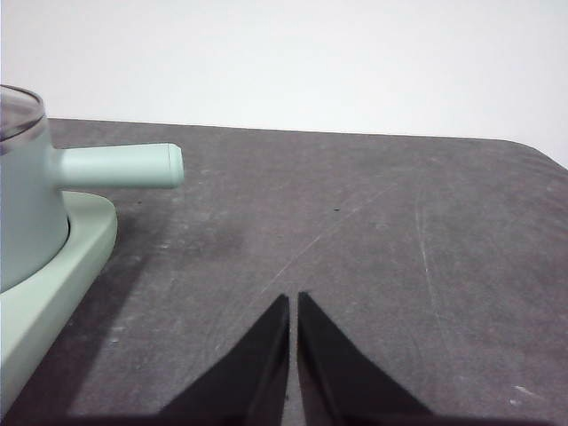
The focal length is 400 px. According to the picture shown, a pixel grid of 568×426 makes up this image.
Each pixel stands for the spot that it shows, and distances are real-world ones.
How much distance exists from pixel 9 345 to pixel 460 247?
0.378 meters

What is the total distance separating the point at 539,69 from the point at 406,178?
0.325m

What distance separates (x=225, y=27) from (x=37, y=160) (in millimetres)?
469

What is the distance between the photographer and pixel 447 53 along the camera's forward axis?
2.123 feet

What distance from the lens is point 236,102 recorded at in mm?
691

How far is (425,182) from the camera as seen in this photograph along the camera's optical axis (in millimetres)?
548

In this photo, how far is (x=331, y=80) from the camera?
2.201 ft

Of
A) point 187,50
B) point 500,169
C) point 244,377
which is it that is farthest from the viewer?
point 187,50

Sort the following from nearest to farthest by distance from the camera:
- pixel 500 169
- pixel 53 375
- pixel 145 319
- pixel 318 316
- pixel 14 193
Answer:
1. pixel 318 316
2. pixel 14 193
3. pixel 53 375
4. pixel 145 319
5. pixel 500 169

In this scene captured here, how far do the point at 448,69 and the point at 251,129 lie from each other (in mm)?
344

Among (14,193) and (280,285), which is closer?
(14,193)

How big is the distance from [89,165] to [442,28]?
0.579 m

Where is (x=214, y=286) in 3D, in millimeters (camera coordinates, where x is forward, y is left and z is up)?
(336, 65, -63)

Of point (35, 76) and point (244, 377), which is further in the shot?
point (35, 76)

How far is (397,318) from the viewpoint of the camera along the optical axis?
12.44 inches

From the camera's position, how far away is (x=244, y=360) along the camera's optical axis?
8.3cm

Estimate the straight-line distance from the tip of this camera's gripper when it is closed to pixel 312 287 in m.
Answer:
0.223

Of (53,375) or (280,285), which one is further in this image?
(280,285)

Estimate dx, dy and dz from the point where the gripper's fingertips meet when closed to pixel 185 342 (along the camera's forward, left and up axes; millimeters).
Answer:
(160, 75, -63)

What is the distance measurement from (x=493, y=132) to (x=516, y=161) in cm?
9.9

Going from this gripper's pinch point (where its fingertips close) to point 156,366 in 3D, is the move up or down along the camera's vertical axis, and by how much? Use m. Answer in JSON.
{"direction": "down", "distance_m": 0.072}

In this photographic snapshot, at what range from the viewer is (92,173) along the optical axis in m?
0.264

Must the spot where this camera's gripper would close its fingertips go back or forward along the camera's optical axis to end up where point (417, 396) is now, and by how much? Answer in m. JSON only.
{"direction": "forward", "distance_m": 0.133}

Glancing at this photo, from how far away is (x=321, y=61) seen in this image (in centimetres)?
65.7

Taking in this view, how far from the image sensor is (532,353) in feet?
0.956

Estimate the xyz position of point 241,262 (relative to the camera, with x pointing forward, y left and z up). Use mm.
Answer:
(369, 45, -47)

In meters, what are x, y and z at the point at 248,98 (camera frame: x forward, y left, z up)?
(0.687, 0.072, 0.194)
